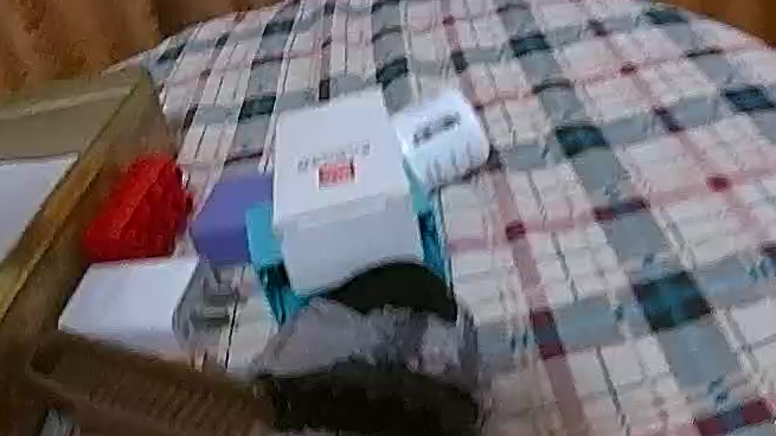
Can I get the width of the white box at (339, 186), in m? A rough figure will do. About 0.04 metres, judging by the image.
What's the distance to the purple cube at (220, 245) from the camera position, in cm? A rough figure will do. It's 28 centimetres away.
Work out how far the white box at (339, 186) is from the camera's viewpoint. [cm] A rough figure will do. 21 centimetres.
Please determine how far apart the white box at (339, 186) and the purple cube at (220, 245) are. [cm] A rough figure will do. The distance is about 9 centimetres.
